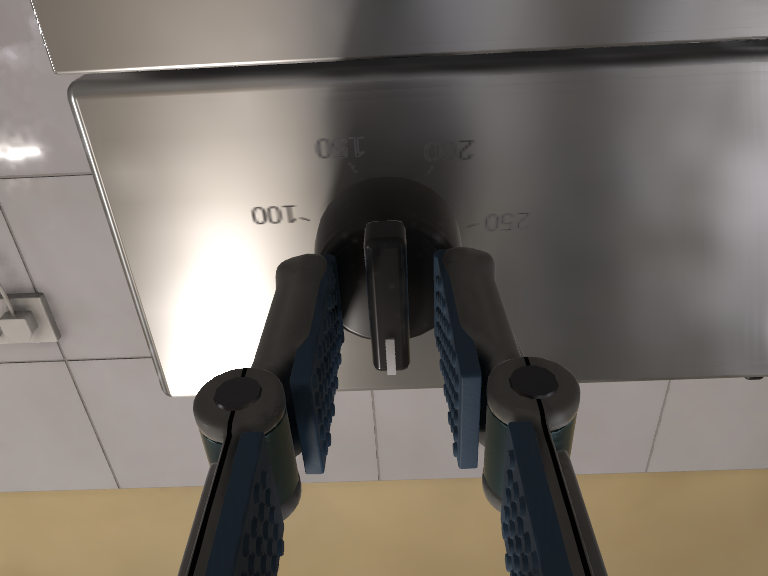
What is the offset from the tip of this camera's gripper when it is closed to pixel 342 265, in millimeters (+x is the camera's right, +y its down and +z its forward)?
(-10, -15, 8)

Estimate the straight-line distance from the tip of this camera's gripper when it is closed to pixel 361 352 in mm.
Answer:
52

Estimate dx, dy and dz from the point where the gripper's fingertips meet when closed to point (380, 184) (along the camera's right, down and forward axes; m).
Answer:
(-0.002, -0.035, 0.015)

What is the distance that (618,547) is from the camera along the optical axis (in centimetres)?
130.1

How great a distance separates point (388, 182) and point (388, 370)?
4.5cm

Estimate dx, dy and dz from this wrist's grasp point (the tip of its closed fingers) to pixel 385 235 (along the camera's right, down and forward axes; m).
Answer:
(0.000, -0.021, -0.006)

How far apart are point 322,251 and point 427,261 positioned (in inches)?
0.96

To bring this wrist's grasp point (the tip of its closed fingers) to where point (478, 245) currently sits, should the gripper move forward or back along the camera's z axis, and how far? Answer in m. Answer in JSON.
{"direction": "forward", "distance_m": 0.031}

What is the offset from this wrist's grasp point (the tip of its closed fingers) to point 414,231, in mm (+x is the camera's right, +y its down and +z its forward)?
(6, -22, 4)

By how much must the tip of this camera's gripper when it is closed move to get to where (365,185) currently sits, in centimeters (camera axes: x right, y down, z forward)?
(-0.5, -3.5, 1.6)

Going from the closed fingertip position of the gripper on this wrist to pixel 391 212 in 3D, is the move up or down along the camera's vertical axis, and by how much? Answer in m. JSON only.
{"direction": "up", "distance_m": 0.027}

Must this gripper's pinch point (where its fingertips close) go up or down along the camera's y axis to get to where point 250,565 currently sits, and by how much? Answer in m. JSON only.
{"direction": "down", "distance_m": 0.028}

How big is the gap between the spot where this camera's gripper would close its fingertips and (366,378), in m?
0.06

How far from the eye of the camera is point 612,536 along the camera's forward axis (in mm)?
1281

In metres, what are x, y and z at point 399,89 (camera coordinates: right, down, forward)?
(0.004, -0.046, 0.144)

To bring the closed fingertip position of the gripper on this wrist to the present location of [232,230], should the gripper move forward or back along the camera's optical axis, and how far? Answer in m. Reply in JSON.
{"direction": "forward", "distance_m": 0.028}

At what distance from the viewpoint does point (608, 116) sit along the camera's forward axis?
0.484 ft

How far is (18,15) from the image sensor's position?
736 mm

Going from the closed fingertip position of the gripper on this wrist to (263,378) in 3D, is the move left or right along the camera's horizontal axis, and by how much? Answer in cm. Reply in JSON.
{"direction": "left", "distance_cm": 2.1}

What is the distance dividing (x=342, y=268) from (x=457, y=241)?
0.094 ft
